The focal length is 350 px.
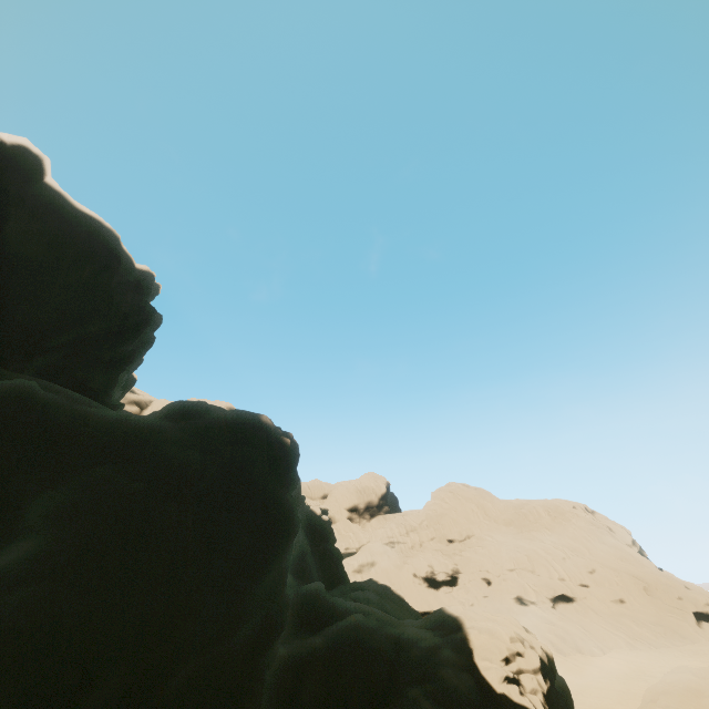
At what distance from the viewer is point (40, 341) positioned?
85.5ft

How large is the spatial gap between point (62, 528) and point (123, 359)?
20.3m

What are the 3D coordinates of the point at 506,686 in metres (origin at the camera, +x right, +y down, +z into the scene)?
(7.69, 16.74, 17.89)

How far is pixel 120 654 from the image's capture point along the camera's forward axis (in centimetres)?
1173

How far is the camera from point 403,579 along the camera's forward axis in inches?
2297

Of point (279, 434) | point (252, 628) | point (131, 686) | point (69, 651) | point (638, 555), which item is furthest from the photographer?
point (638, 555)

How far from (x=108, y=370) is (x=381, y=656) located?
29404mm

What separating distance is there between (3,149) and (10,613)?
3006 cm

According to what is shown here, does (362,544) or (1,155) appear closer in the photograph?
(1,155)

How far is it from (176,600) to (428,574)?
177 feet

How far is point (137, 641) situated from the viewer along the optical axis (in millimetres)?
12289

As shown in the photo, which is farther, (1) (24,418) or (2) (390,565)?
(2) (390,565)

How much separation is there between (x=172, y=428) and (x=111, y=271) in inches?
721

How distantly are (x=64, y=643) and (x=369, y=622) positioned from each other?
17531 millimetres

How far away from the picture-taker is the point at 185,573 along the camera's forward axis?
46.5ft

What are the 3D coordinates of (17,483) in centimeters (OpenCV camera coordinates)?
(-1551, 593, 1630)

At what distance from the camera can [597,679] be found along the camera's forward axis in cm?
3591

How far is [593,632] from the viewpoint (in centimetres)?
4225

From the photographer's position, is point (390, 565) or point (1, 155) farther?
point (390, 565)

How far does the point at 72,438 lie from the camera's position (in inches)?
728

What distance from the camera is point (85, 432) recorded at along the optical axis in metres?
19.4

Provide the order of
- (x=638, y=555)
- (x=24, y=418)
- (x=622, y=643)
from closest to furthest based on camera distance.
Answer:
(x=24, y=418) < (x=622, y=643) < (x=638, y=555)

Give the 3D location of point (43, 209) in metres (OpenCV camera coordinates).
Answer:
(-24.41, -11.36, 27.84)
